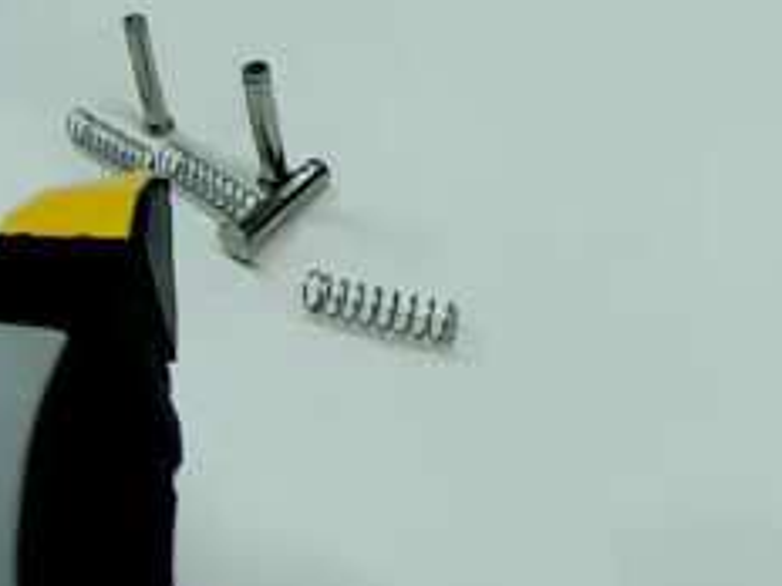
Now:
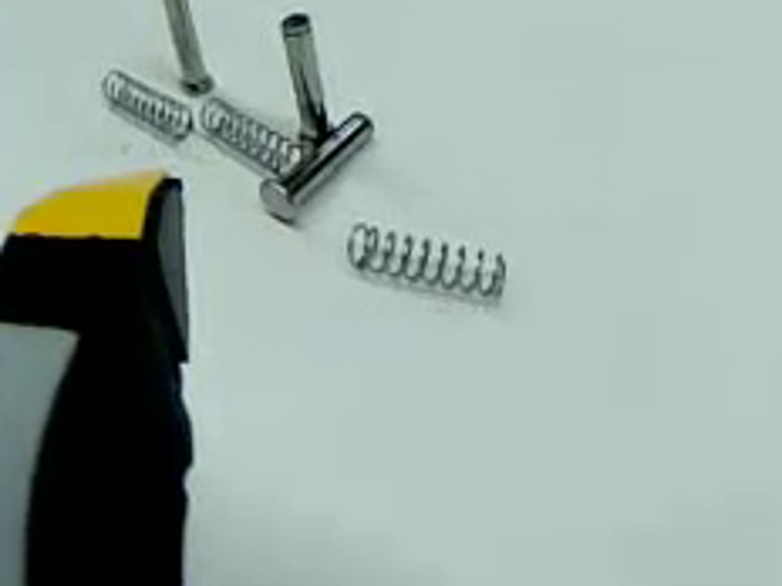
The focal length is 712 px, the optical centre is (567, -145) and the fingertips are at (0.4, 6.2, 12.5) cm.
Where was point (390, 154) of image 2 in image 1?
[346, 200]
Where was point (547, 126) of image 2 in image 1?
[502, 174]
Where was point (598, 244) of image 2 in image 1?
[551, 290]
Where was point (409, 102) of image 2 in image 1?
[366, 146]
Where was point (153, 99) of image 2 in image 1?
[116, 138]
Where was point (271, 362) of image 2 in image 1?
[238, 395]
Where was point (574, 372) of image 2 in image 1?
[528, 413]
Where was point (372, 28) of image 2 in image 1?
[332, 72]
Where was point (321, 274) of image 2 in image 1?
[278, 317]
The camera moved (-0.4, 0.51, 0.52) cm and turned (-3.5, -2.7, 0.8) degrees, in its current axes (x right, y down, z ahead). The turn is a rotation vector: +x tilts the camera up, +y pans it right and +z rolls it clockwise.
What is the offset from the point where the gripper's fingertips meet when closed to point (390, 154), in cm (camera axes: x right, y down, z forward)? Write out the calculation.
Match in image 1: (346, 200)
Lens distortion: too large to triangulate
Depth by eye ≈ 26.1 cm
Right of the camera ≈ -7.1 cm
Down from the camera ≈ 12.0 cm
From the fingertips = (right, down, depth) − fingertips = (-7.1, 12.0, 26.1) − (0.4, 6.2, 12.5) = (-7.5, 5.8, 13.6) cm
Between the fingers? no
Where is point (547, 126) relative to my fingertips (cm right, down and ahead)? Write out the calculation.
Match in image 1: (502, 174)
Lens distortion: too large to triangulate
Depth by eye ≈ 28.3 cm
Right of the camera ≈ -0.8 cm
Down from the camera ≈ 11.4 cm
From the fingertips = (right, down, depth) − fingertips = (-0.8, 11.4, 28.3) − (0.4, 6.2, 12.5) = (-1.2, 5.2, 15.8) cm
Between the fingers? no
